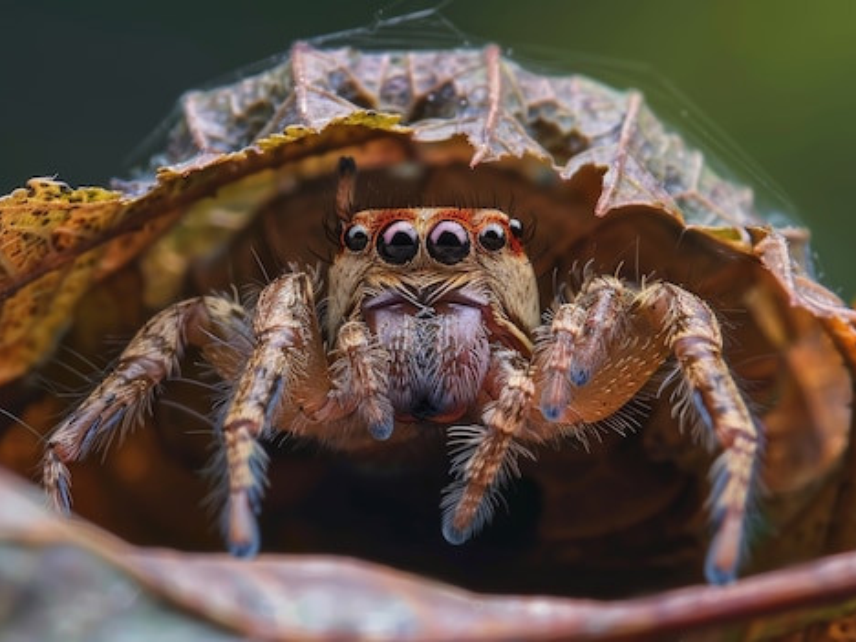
Along the viewing direction, how far away is the spider @ (427, 366)?
1: 0.042 m
2: 0.065 m
3: 0.027 m
1: 0.042 m

Determine whether point (227, 119) is located at a distance greater than 0.1 m from the camera.
1: No
2: Yes
1: No

I want to know how far point (187, 273) is from the camera.
1: 0.018 m
2: 0.051 m
3: 0.011 m
4: 0.030 m
2: 0.051 m

What is the true 3D distance from point (32, 218) to the spider @ (427, 366)? [meters]
0.010 m.

How far from the camera would you say point (461, 246) is?
1: 0.025 m
2: 0.014 m
3: 0.043 m
3: 0.043 m

Along the viewing direction, how far away is point (32, 218)?
1: 0.043 m
2: 0.023 m
1: 0.043 m

